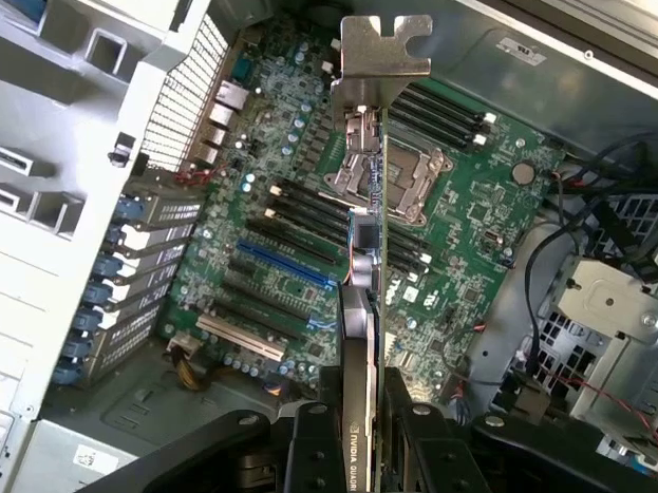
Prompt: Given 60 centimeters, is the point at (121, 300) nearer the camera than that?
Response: Yes.

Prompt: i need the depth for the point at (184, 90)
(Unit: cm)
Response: From the viewpoint of this photo, the point at (184, 90) is 28.6 centimeters away.

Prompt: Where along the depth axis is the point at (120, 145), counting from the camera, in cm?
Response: The point at (120, 145) is at a depth of 23.3 centimeters.

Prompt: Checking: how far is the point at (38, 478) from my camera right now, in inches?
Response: In camera coordinates, the point at (38, 478) has a depth of 10.2 inches.

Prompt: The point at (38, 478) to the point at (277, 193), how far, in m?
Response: The straight-line distance between the point at (38, 478) and the point at (277, 193) is 0.260 meters.

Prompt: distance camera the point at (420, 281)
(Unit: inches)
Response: The point at (420, 281) appears at a camera distance of 15.5 inches.

